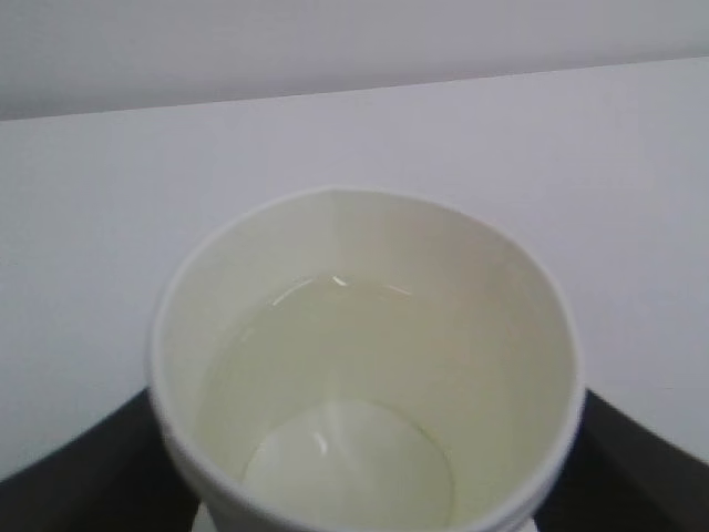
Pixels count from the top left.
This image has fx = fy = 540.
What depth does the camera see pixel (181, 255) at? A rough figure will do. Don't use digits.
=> twenty-two centimetres
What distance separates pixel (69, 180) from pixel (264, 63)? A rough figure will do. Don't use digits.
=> sixteen centimetres
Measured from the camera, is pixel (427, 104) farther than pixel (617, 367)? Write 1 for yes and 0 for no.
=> 1
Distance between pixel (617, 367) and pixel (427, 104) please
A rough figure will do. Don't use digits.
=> twenty-three centimetres
